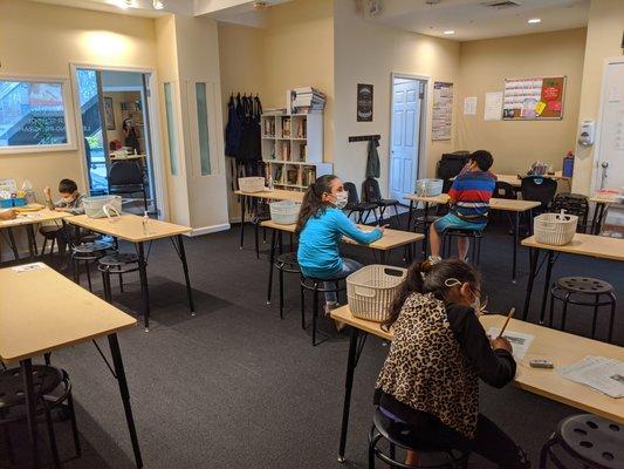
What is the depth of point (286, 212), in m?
4.379
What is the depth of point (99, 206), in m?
4.457
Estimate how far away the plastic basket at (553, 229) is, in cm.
333.6
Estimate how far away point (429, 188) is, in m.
5.609
